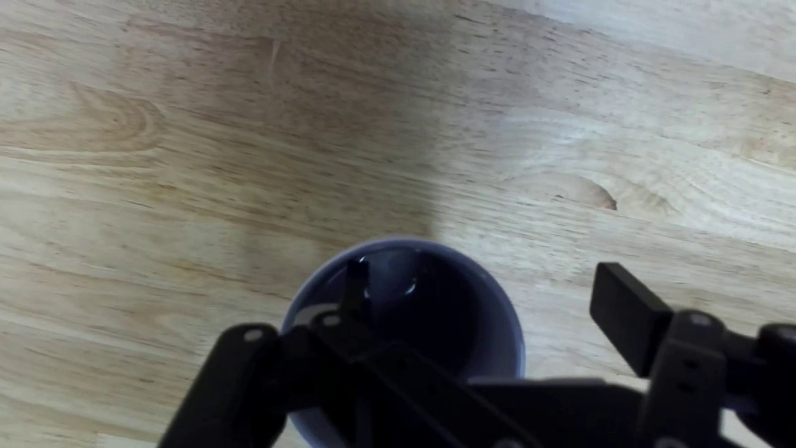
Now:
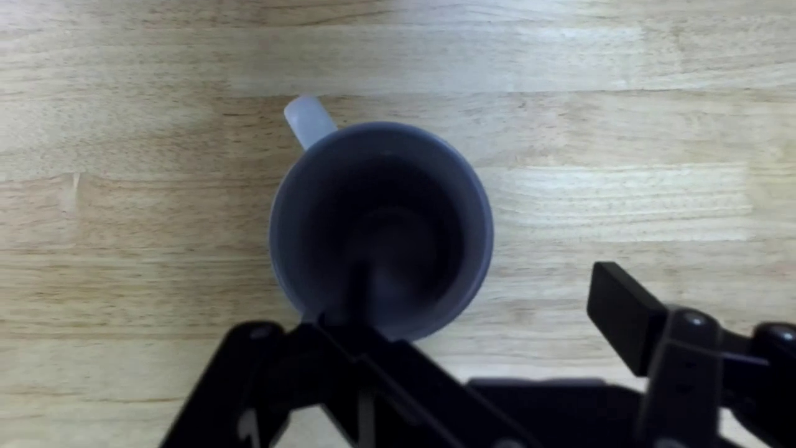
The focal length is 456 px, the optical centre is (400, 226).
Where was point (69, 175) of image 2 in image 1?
[269, 41]
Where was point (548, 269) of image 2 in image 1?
[736, 265]
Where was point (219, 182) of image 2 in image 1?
[434, 94]
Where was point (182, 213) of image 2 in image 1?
[387, 118]
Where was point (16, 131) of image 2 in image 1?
out of view
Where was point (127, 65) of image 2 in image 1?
out of view
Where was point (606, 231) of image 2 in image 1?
out of view
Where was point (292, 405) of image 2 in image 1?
on the gripper
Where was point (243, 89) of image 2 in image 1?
out of view
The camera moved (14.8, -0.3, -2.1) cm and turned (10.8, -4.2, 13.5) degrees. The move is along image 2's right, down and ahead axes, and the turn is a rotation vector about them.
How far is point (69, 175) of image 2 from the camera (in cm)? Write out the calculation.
Same point in image 1: (269, 41)
Lens distortion: small
With the camera's turn undone = (269, 41) rotated by (-10.8, 4.2, -13.5) degrees = (283, 166)
Parallax in x = 283 - 69 = 214 px
Pixels from centre = 283 - 400 = -117 px
Depth = (focal length * move right - pixels from centre * move ahead) / parallax = (456 * 14.8 - (-117) * (-2.1)) / 214 = (6748.8 - 245.7) / 214 = 6503.1 / 214 = 30.4 cm
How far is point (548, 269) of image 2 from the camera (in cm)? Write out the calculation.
Same point in image 1: (736, 265)
Lens distortion: small
With the camera's turn undone = (736, 265) rotated by (-10.8, 4.2, -13.5) degrees = (808, 267)
Parallax in x = 808 - 548 = 260 px
Pixels from centre = 808 - 400 = 408 px
Depth = (focal length * move right - pixels from centre * move ahead) / parallax = (456 * 14.8 - 408 * (-2.1)) / 260 = (6748.8 - (-856.8)) / 260 = 7605.6 / 260 = 29.3 cm
